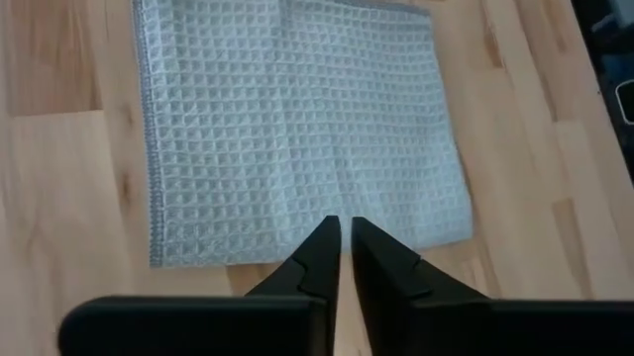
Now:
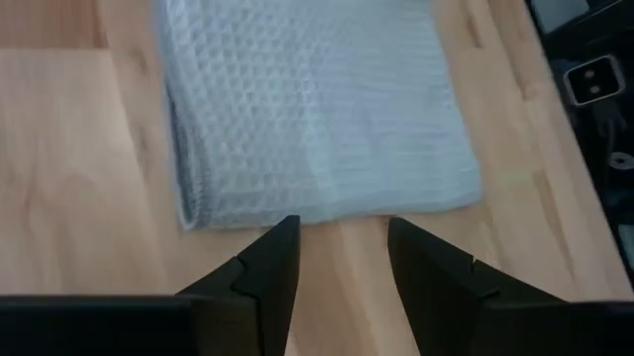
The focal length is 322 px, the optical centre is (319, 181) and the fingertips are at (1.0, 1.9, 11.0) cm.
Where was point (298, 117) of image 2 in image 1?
[266, 160]
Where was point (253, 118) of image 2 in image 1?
[218, 165]
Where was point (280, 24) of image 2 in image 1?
[256, 71]
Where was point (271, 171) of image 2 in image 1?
[224, 218]
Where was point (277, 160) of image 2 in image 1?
[234, 207]
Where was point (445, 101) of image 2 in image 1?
[437, 133]
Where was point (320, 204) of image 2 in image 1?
[273, 246]
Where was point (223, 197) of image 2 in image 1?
[171, 245]
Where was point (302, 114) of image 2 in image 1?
[270, 157]
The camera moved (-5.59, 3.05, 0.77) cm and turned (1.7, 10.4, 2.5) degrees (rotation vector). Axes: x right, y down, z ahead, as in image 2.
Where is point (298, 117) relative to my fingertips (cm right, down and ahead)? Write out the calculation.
In image 1: (266, 160)
Lens distortion: small
Corrected for the turn = (266, 160) rotated by (-1.7, -10.4, -2.5) degrees = (203, 173)
Disparity in x = 203 - 298 = -95 px
Pixels from centre = 203 - 319 = -116 px
Depth = (focal length · move right - pixels from centre · move ahead) / disparity = (322 · (-5.59) - (-116) · 0.77) / (-95) = (-1799.98 - (-89.32)) / (-95) = -1710.66 / (-95) = 18.0 cm
Right of the camera = (x - centre x) · depth / focal length = (298 - 319) · 18.0 / 322 = -1.2 cm
Down from the camera = (y - centre y) · depth / focal length = (117 - 181) · 18.0 / 322 = -3.6 cm
From the fingertips = (right, down, depth) - fingertips = (-1.2, -3.6, 18.0) - (1.0, 1.9, 11.0) = (-2.2, -5.5, 7.0) cm
Between the fingers? no
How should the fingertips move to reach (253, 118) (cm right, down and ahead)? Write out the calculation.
In image 1: (218, 165)
Lens distortion: small
Corrected for the turn = (218, 165) rotated by (-1.7, -10.4, -2.5) degrees = (149, 180)
Disparity in x = 149 - 253 = -104 px
Pixels from centre = 149 - 319 = -170 px
Depth = (focal length · move right - pixels from centre · move ahead) / disparity = (322 · (-5.59) - (-170) · 0.77) / (-104) = (-1799.98 - (-130.9)) / (-104) = -1669.08 / (-104) = 16.0 cm
Right of the camera = (x - centre x) · depth / focal length = (253 - 319) · 16.0 / 322 = -3.3 cm
Down from the camera = (y - centre y) · depth / focal length = (118 - 181) · 16.0 / 322 = -3.1 cm
From the fingertips = (right, down, depth) - fingertips = (-3.3, -3.1, 16.0) - (1.0, 1.9, 11.0) = (-4.3, -5.0, 5.0) cm
Between the fingers? no
